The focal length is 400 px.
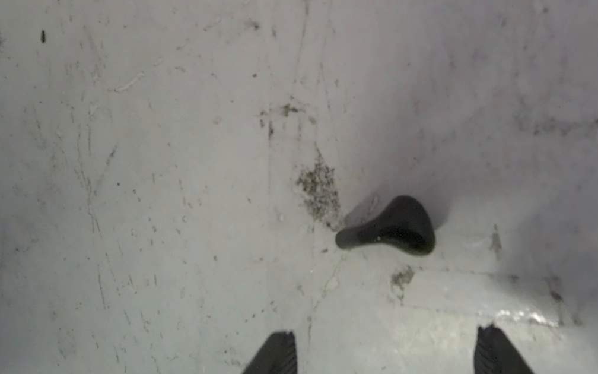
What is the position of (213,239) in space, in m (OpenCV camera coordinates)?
(-0.031, 0.017, 0.168)

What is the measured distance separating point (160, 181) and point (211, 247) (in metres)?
0.033

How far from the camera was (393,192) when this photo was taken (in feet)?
0.379

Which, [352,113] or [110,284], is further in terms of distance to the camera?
[110,284]

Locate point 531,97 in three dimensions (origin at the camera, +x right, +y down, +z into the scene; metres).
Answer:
(0.056, -0.020, 0.085)

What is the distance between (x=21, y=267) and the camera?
269 mm

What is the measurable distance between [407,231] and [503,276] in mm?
28

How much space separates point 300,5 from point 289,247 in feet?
0.248

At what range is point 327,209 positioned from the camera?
0.131 meters

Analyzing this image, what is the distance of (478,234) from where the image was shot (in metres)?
0.104

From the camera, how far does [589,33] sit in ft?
0.243

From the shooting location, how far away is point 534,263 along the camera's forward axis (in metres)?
0.097

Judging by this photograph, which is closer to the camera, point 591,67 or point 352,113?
point 591,67

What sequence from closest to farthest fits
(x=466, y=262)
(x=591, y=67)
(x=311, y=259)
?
(x=591, y=67) → (x=466, y=262) → (x=311, y=259)

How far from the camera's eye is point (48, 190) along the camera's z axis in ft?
0.750

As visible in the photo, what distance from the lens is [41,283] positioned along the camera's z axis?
26.1 cm

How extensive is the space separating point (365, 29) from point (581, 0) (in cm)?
5.4
